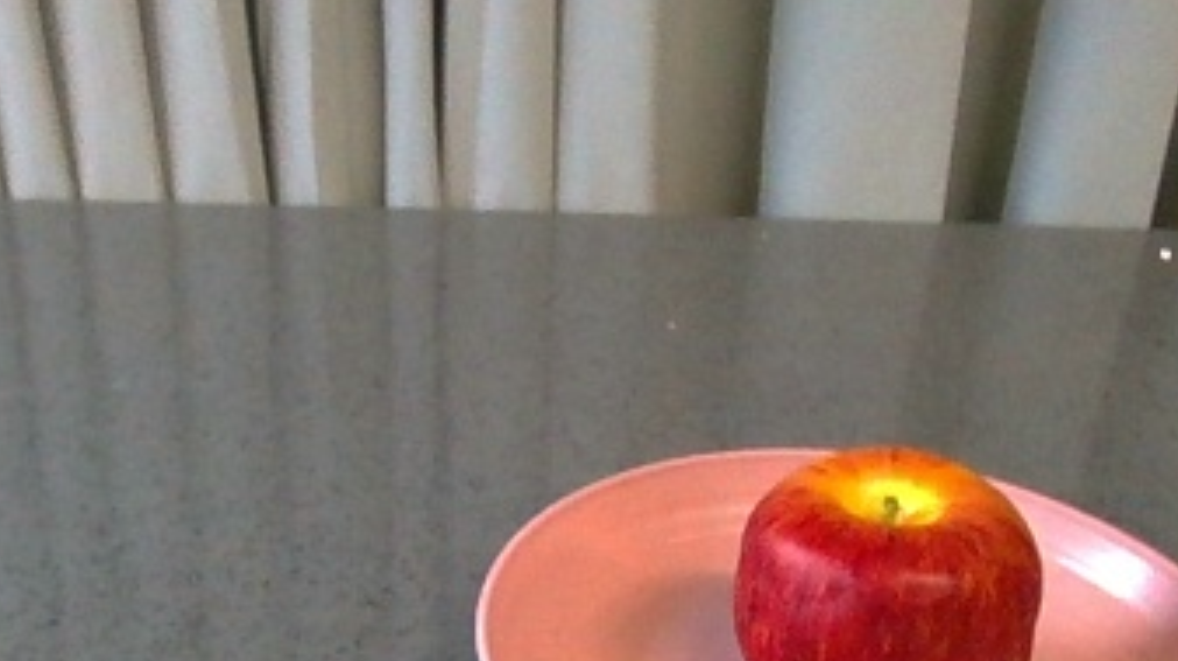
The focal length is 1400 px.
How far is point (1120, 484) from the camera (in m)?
0.476
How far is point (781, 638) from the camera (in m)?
0.317
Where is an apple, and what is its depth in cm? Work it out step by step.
Location: (889, 568)
Endpoints: (735, 605), (1039, 605)
Apparent span = 1039 - 735 = 304 px
Real span ~ 6.7 cm
Distance = focal length * real span / apparent span = 1400 * 6.7 / 304 = 30.9 cm
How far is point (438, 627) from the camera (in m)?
0.390
